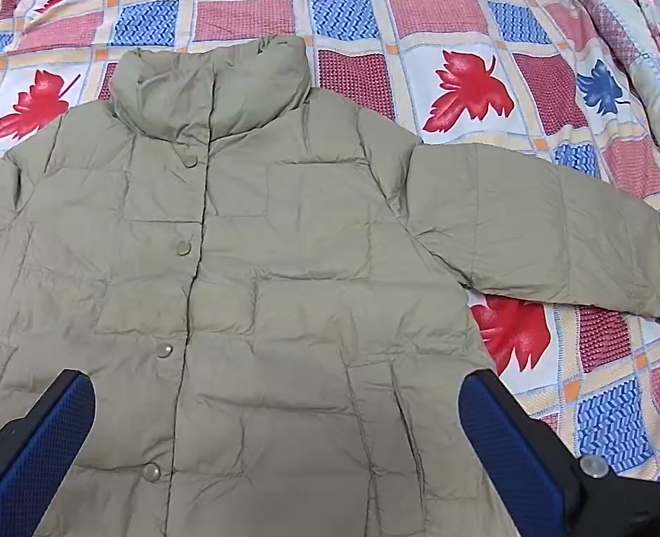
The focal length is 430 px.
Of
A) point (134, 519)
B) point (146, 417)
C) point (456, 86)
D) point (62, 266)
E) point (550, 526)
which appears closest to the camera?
point (550, 526)

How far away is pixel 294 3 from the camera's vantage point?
1.794ft

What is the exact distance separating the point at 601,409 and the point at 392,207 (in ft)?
0.979

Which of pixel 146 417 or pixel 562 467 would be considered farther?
pixel 146 417

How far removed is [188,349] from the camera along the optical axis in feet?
1.139

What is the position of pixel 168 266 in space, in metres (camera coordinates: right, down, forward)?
(-0.148, -0.001, 0.379)

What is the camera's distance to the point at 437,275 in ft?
1.265

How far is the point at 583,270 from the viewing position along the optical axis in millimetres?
378

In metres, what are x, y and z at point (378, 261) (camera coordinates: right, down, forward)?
(0.044, -0.006, 0.392)

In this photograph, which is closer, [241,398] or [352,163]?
[241,398]

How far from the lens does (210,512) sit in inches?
10.93

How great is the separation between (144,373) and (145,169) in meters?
0.221

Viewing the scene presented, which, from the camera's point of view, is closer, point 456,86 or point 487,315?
point 487,315

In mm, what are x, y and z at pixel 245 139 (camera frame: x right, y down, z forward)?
(-89, -138, 441)

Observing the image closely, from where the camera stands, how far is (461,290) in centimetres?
38.3

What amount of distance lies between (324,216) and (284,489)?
24.5 cm

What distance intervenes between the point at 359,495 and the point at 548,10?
0.758 metres

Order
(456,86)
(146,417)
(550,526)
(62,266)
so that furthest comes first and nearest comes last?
1. (456,86)
2. (62,266)
3. (146,417)
4. (550,526)

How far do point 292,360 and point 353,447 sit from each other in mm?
88

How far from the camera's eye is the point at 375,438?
0.321 metres

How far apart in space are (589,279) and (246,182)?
0.362 meters

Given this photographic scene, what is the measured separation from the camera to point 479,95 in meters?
0.491

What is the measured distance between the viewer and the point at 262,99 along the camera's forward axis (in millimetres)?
429
